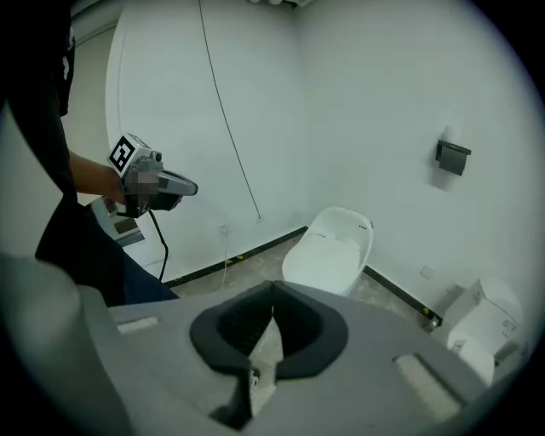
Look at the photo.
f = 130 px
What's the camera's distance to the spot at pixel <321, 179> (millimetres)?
1186 millimetres.
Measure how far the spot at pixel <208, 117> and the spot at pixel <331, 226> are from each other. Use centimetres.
115.4 centimetres.
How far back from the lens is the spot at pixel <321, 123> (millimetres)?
957 millimetres.
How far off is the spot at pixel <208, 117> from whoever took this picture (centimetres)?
72.3 centimetres.
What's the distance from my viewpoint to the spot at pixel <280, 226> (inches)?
55.1 inches.
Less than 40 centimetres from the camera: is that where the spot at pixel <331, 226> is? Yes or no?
No.
